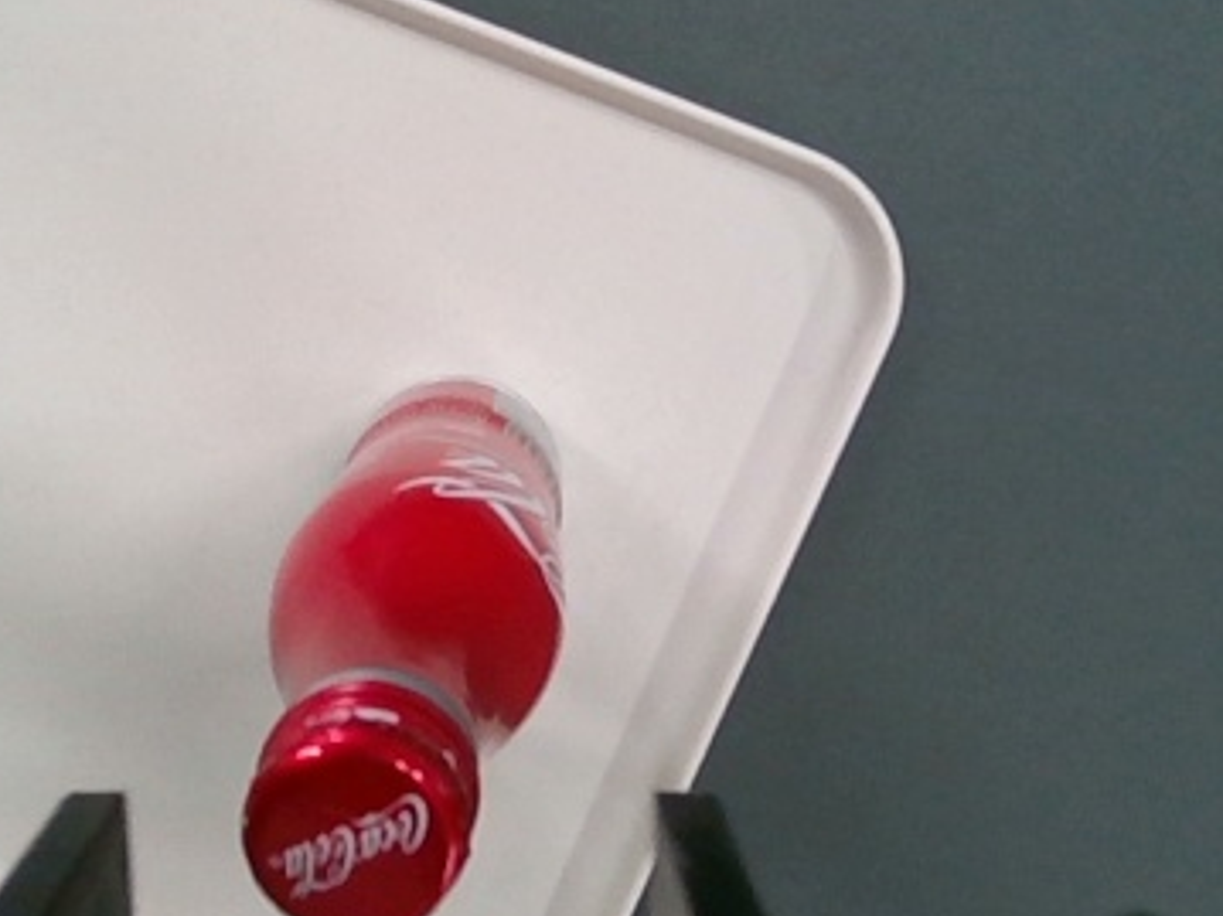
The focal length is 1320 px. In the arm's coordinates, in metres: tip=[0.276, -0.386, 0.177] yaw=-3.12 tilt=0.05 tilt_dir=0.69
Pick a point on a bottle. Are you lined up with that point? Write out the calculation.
Bottle: at (420, 580)
Where the gripper would land: (372, 847)
Gap right in the image ≈ 0.002 m
Gap up in the image ≈ 0.019 m
Image right, in the arm's axes = (cos(yaw), sin(yaw)) = (cos(-3.12), sin(-3.12)) = (-1.000, -0.022)
Image up, in the arm's axes = (-sin(yaw), cos(yaw)) = (0.022, -1.000)
Move = gap right * image right + gap up * image up = 0.002 * (-1.000, -0.022) + 0.019 * (0.022, -1.000) = (-0.002, -0.019) m
New position = tip + move = (0.276, -0.386) + (-0.002, -0.019) = (0.274, -0.405) m
Distance to move = sqrt((-0.002)^2 + (-0.019)^2) = 0.019 m
Lined up (within 0.02 m)? 0.019 < 0.02, so yes
